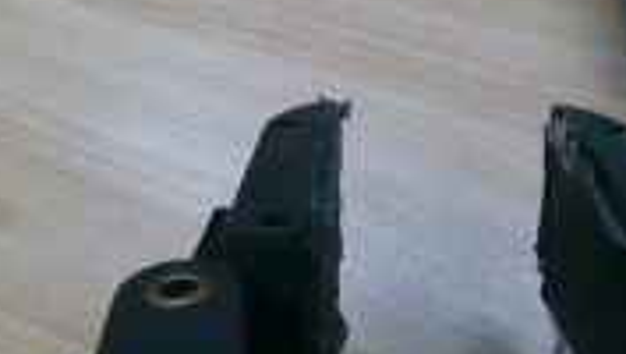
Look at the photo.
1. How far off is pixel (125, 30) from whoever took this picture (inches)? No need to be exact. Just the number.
6
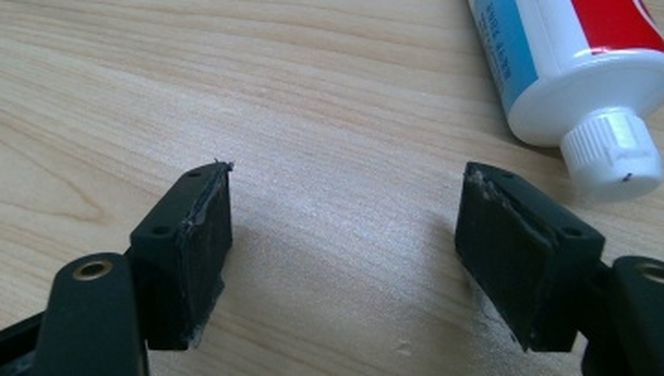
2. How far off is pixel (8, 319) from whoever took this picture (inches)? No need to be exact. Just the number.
4
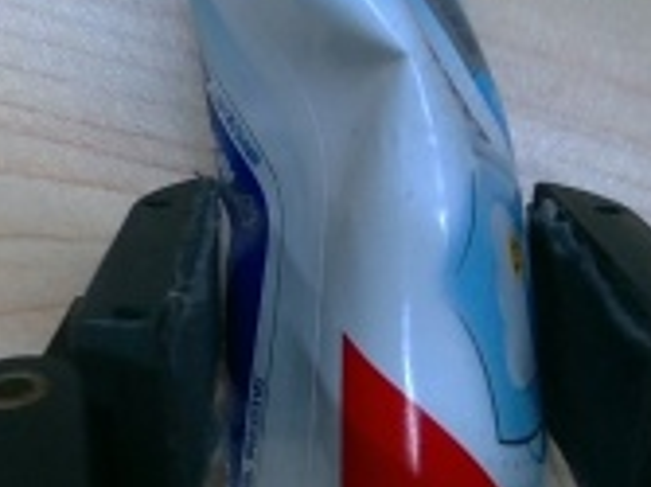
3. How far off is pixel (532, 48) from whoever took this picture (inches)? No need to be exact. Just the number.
5
